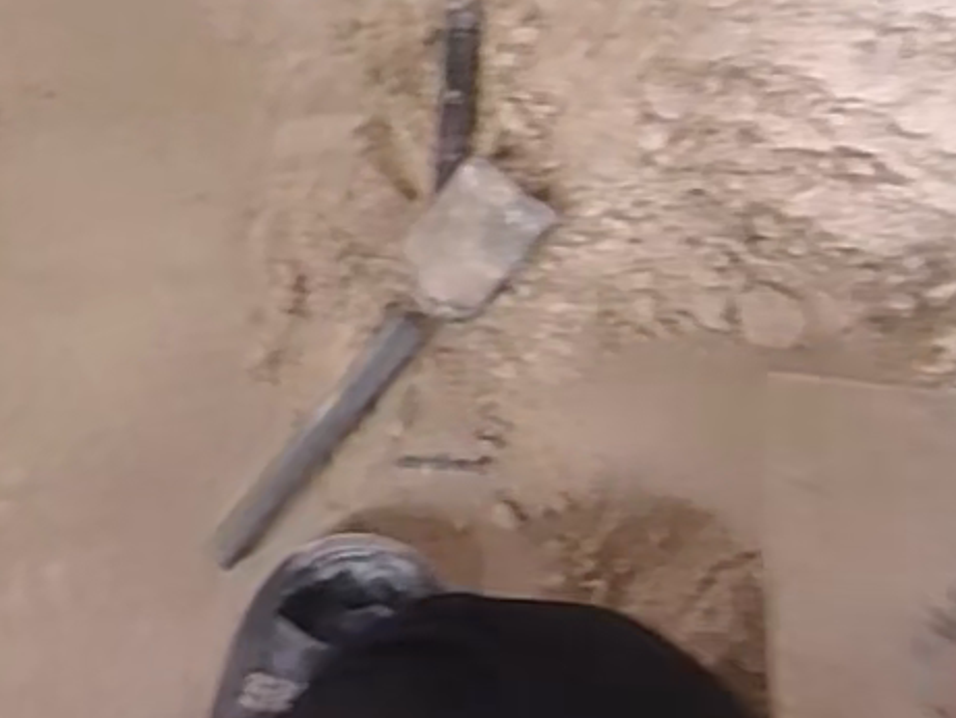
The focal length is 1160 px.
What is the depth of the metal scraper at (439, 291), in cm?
64.9
